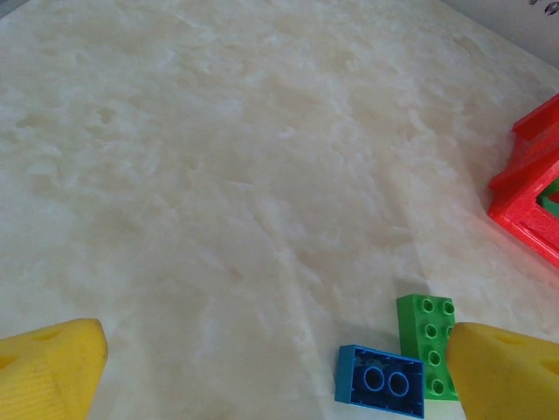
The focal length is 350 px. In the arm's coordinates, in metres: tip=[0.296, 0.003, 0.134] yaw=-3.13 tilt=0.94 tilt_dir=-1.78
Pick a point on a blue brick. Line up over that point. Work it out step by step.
Blue brick: pixel (377, 380)
Spot straight below the gripper: (213, 359)
Offset right in the picture ≈ 0.093 m
Offset up in the picture ≈ -0.010 m
Picture right, in the arm's axes = (cos(yaw), sin(yaw)) = (cos(-3.13), sin(-3.13)) = (-1.000, -0.012)
Picture up, in the arm's axes = (-sin(yaw), cos(yaw)) = (0.012, -1.000)
Move = offset right · picture right + offset up · picture up = 0.093 · (-1.000, -0.012) + (-0.010) · (0.012, -1.000) = (-0.093, 0.009) m
Goal = tip + move = (0.296, 0.003) + (-0.093, 0.009) = (0.203, 0.012) m
Distance to move = √((-0.093)² + 0.009²) = 0.093 m
Lined up to begin with (within 0.02 m)? 0.093 ≥ 0.02, so no
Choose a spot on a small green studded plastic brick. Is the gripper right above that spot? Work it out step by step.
Small green studded plastic brick: pixel (425, 317)
Spot straight below the gripper: (213, 359)
Offset right in the picture ≈ 0.133 m
Offset up in the picture ≈ 0.028 m
Picture right, in the arm's axes = (cos(yaw), sin(yaw)) = (cos(-3.13), sin(-3.13)) = (-1.000, -0.012)
Picture up, in the arm's axes = (-sin(yaw), cos(yaw)) = (0.012, -1.000)
Move = offset right · picture right + offset up · picture up = 0.133 · (-1.000, -0.012) + 0.028 · (0.012, -1.000) = (-0.133, -0.030) m
Goal = tip + move = (0.296, 0.003) + (-0.133, -0.030) = (0.163, -0.027) m
Distance to move = √((-0.133)² + (-0.030)²) = 0.136 m
Lined up (within 0.02 m)? 0.136 ≥ 0.02, so no
